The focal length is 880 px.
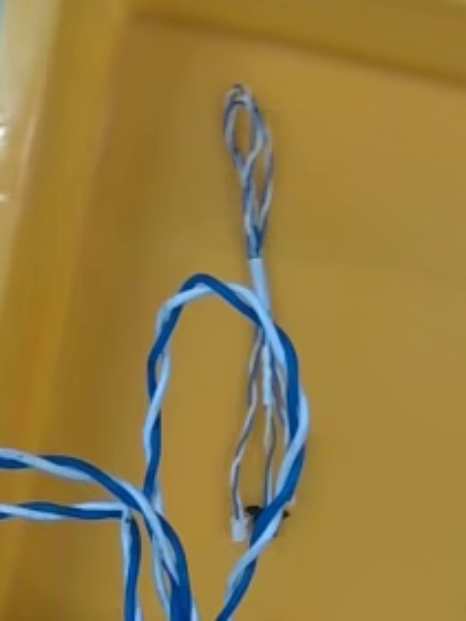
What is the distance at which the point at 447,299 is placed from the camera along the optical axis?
30.9cm

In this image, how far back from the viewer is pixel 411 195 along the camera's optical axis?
309 millimetres

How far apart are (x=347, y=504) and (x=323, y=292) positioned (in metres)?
0.077

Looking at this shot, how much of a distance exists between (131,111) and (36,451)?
127 mm

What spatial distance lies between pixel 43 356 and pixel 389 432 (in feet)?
0.414

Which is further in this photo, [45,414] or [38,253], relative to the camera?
[45,414]

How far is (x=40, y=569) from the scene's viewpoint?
0.321 m

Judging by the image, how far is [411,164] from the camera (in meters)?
0.308

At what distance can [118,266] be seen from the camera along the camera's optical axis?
0.314 meters

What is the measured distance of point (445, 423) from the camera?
310 millimetres

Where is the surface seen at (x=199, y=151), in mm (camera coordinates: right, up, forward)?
(-12, 55, 311)

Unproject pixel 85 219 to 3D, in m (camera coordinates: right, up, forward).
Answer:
(-0.052, 0.031, 0.312)

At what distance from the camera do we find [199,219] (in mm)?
312

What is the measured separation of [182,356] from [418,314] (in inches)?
3.34

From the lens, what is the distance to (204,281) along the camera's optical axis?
310 mm

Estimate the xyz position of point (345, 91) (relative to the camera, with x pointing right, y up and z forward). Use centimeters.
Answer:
(3.8, 7.4, 30.9)

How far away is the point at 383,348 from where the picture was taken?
31.1cm

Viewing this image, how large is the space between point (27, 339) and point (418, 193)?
142 mm

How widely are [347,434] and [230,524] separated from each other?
5.4 cm

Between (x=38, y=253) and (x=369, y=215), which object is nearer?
(x=38, y=253)
